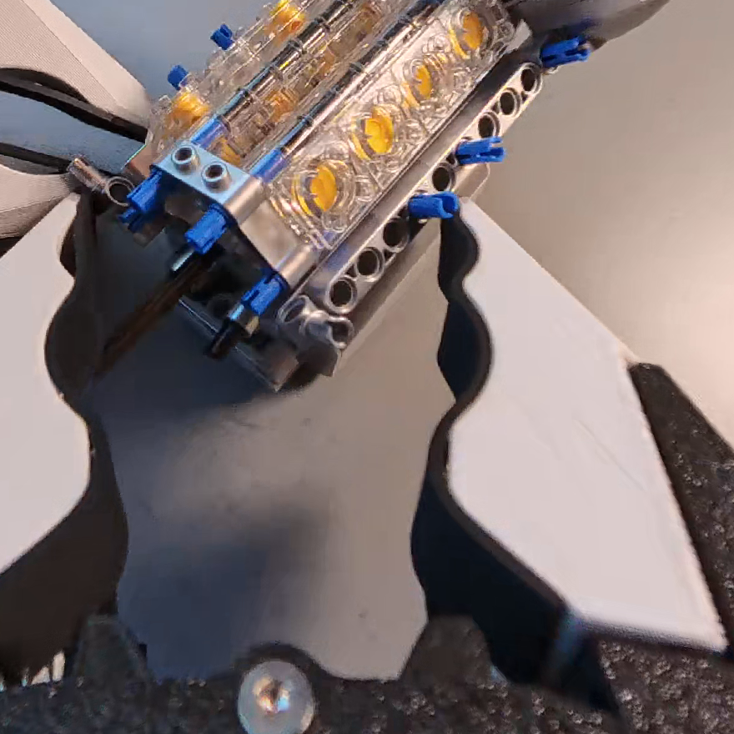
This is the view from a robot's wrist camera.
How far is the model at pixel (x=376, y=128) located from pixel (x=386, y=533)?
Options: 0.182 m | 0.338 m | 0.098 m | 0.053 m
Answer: 0.098 m
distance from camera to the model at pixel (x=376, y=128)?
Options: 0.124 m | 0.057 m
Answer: 0.124 m
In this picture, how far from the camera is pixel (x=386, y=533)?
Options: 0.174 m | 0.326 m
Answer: 0.174 m
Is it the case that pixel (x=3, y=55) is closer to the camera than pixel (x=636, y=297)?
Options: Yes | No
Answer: Yes
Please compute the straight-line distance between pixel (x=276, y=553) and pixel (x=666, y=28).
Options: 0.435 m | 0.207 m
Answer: 0.207 m
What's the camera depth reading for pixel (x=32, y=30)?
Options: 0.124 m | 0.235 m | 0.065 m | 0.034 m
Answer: 0.124 m
